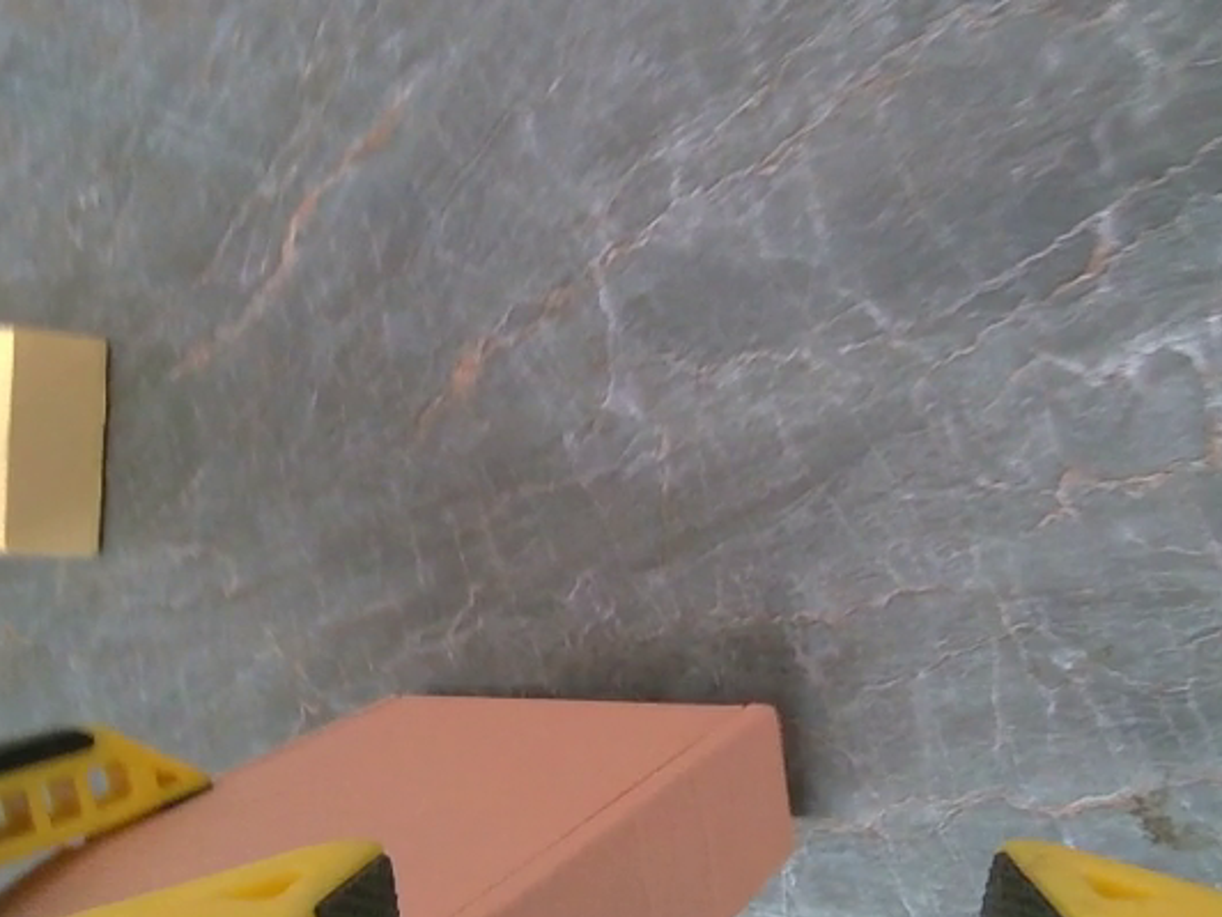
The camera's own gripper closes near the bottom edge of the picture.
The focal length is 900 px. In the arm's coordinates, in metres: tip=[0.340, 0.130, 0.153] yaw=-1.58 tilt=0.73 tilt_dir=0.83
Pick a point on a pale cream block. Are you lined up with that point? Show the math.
Pale cream block: at (24, 401)
Going straight down, the gripper lands at: (1017, 699)
Offset right in the picture ≈ -0.417 m
Offset up in the picture ≈ 0.103 m
Picture right, in the arm's axes = (cos(yaw), sin(yaw)) = (cos(-1.58), sin(-1.58)) = (-0.009, -1.000)
Picture up, in the arm's axes = (-sin(yaw), cos(yaw)) = (1.000, -0.009)
Move = offset right * picture right + offset up * picture up = -0.417 * (-0.009, -1.000) + 0.103 * (1.000, -0.009) = (0.107, 0.416) m
Goal = tip + move = (0.340, 0.130) + (0.107, 0.416) = (0.447, 0.546) m
Distance to move = sqrt(0.107^2 + 0.416^2) = 0.430 m
Lined up (within 0.02 m)? 0.430 >= 0.02, so no
